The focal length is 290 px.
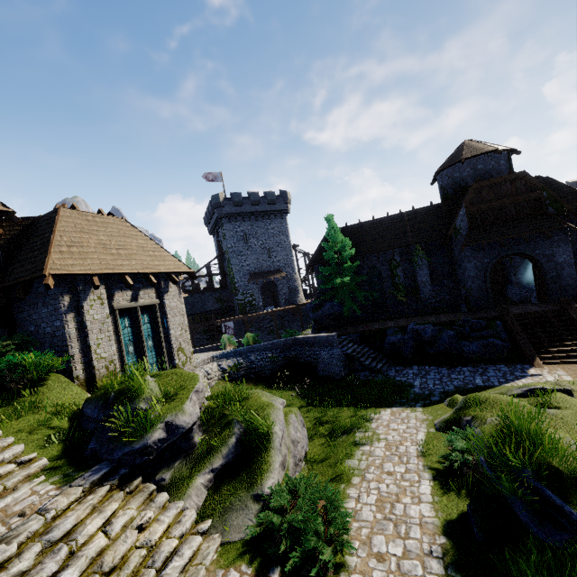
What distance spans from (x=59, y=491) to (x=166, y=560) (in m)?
2.75

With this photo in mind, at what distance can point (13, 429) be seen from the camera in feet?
24.8

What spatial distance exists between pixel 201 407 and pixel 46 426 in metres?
4.13

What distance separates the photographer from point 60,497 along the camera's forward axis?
5.79m

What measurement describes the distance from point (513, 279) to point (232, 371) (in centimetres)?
2685

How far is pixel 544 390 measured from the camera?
36.4ft

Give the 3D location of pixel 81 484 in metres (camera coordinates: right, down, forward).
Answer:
(-4.39, 4.16, 6.12)

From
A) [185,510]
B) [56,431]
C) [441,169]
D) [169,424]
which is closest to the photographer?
[185,510]

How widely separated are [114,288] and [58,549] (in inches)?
358

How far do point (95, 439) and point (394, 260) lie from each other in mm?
23807

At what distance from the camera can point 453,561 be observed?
5.30m

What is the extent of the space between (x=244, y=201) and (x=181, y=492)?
38696mm

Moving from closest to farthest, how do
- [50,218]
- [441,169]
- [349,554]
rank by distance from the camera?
[349,554] < [50,218] < [441,169]

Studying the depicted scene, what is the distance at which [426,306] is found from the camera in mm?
24609

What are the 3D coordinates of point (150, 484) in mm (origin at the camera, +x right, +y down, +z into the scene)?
(-3232, 4580, 6738)

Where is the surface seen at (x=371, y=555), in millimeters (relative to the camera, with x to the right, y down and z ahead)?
(1638, 5252, 5668)

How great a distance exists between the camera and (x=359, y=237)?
27.1m

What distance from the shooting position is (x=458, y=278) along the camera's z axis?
77.5 ft

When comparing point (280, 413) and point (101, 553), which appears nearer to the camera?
point (101, 553)

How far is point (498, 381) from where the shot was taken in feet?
44.6

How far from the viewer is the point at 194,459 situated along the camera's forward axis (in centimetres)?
738

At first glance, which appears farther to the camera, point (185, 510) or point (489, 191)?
point (489, 191)

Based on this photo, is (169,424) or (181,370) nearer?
(169,424)
